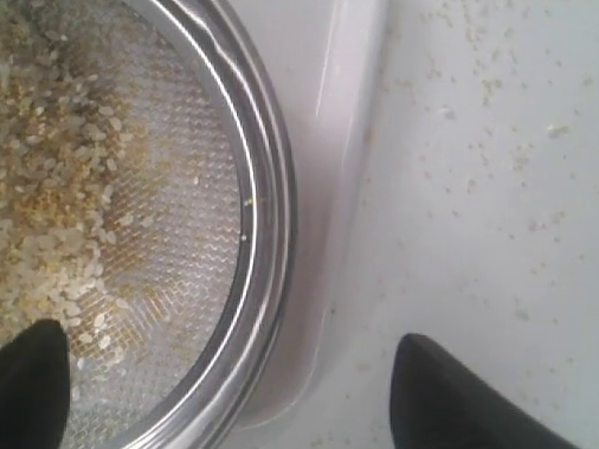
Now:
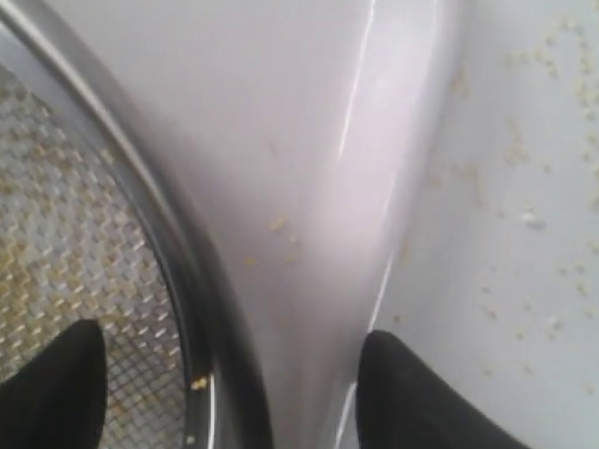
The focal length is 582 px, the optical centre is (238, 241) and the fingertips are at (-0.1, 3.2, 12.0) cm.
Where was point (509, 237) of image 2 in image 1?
[434, 123]
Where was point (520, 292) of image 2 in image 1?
[444, 160]
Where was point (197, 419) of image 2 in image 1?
[247, 223]
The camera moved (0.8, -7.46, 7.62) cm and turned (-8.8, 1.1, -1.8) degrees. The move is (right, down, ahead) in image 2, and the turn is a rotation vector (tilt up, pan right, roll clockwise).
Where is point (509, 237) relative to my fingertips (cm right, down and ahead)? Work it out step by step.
Same point in image 1: (434, 123)
Lens distortion: small
Corrected for the turn = (434, 123) rotated by (8.8, -1.1, 1.8) degrees = (435, 34)
Disparity in y = 34 - 237 = -203 px
Pixels from centre = 34 - 241 = -207 px
Depth = (focal length × move down - pixels from centre × move ahead) / disparity = (582 × (-7.46) - (-207) × 7.62) / (-203) = (-4341.72 - (-1577.34)) / (-203) = -2764.38 / (-203) = 13.6 cm
Right of the camera = (x - centre x) × depth / focal length = (509 - 238) × 13.6 / 582 = 6.3 cm
Down from the camera = (y - centre y) × depth / focal length = (237 - 241) × 13.6 / 582 = -0.1 cm
Offset = (right, down, depth) - fingertips = (6.3, -0.1, 13.6) - (-0.1, 3.2, 12.0) = (6.4, -3.3, 1.6) cm
If I closed now, would that point be between the fingertips? no
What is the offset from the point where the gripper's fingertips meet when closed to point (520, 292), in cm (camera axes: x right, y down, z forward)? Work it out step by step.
Same point in image 1: (444, 160)
Lens distortion: small
Corrected for the turn = (444, 160) rotated by (8.8, -1.1, 1.8) degrees = (442, 74)
Disparity in y = 74 - 292 = -218 px
Pixels from centre = 74 - 241 = -167 px
Depth = (focal length × move down - pixels from centre × move ahead) / disparity = (582 × (-7.46) - (-167) × 7.62) / (-218) = (-4341.72 - (-1272.54)) / (-218) = -3069.18 / (-218) = 14.1 cm
Right of the camera = (x - centre x) × depth / focal length = (520 - 238) × 14.1 / 582 = 6.8 cm
Down from the camera = (y - centre y) × depth / focal length = (292 - 241) × 14.1 / 582 = 1.2 cm
Offset = (right, down, depth) - fingertips = (6.8, 1.2, 14.1) - (-0.1, 3.2, 12.0) = (6.9, -2.0, 2.1) cm
If I closed now, would that point be between the fingertips? no
